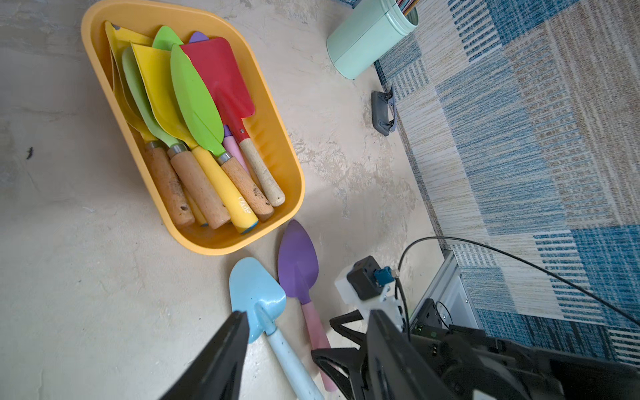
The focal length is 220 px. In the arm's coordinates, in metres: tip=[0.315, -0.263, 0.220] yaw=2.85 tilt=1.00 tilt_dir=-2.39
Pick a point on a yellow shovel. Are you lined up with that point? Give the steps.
Yellow shovel: pixel (156, 86)
Where the gripper would land, going straight down: (197, 297)
Error right in the picture ≈ -0.078 m
Error up in the picture ≈ 0.189 m
Picture right, in the arm's axes = (cos(yaw), sin(yaw)) = (cos(2.85), sin(2.85)) = (-0.958, 0.287)
Picture up, in the arm's axes = (-sin(yaw), cos(yaw)) = (-0.287, -0.958)
Move = error right × picture right + error up × picture up = -0.078 × (-0.958, 0.287) + 0.189 × (-0.287, -0.958) = (0.020, -0.203) m
Target = tip + move = (0.315, -0.263) + (0.020, -0.203) = (0.335, -0.466) m
Distance to move = √(0.020² + (-0.203)²) = 0.204 m
Lined up (within 0.02 m)? 0.204 ≥ 0.02, so no
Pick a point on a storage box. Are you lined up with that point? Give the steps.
Storage box: pixel (277, 145)
Where the gripper would land, going straight down: (197, 297)
Error right in the picture ≈ 0.062 m
Error up in the picture ≈ 0.173 m
Picture right, in the arm's axes = (cos(yaw), sin(yaw)) = (cos(2.85), sin(2.85)) = (-0.958, 0.287)
Picture up, in the arm's axes = (-sin(yaw), cos(yaw)) = (-0.287, -0.958)
Move = error right × picture right + error up × picture up = 0.062 × (-0.958, 0.287) + 0.173 × (-0.287, -0.958) = (-0.109, -0.148) m
Target = tip + move = (0.315, -0.263) + (-0.109, -0.148) = (0.206, -0.411) m
Distance to move = √((-0.109)² + (-0.148)²) = 0.184 m
Lined up (within 0.02 m)? 0.184 ≥ 0.02, so no
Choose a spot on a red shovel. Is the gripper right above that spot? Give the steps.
Red shovel: pixel (221, 76)
Where the gripper would land, going straight down: (197, 297)
Error right in the picture ≈ -0.018 m (as if seen from straight overhead; perspective puts the point's pixel right of the landing spot)
Error up in the picture ≈ 0.238 m
Picture right, in the arm's axes = (cos(yaw), sin(yaw)) = (cos(2.85), sin(2.85)) = (-0.958, 0.287)
Picture up, in the arm's axes = (-sin(yaw), cos(yaw)) = (-0.287, -0.958)
Move = error right × picture right + error up × picture up = -0.018 × (-0.958, 0.287) + 0.238 × (-0.287, -0.958) = (-0.051, -0.233) m
Target = tip + move = (0.315, -0.263) + (-0.051, -0.233) = (0.264, -0.496) m
Distance to move = √((-0.051)² + (-0.233)²) = 0.239 m
Lined up (within 0.02 m)? 0.239 ≥ 0.02, so no
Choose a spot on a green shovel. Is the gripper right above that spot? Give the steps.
Green shovel: pixel (197, 104)
Where the gripper would land, going straight down: (197, 297)
Error right in the picture ≈ -0.038 m
Error up in the picture ≈ 0.191 m
Picture right, in the arm's axes = (cos(yaw), sin(yaw)) = (cos(2.85), sin(2.85)) = (-0.958, 0.287)
Picture up, in the arm's axes = (-sin(yaw), cos(yaw)) = (-0.287, -0.958)
Move = error right × picture right + error up × picture up = -0.038 × (-0.958, 0.287) + 0.191 × (-0.287, -0.958) = (-0.018, -0.194) m
Target = tip + move = (0.315, -0.263) + (-0.018, -0.194) = (0.297, -0.457) m
Distance to move = √((-0.018)² + (-0.194)²) = 0.195 m
Lined up (within 0.02 m)? 0.195 ≥ 0.02, so no
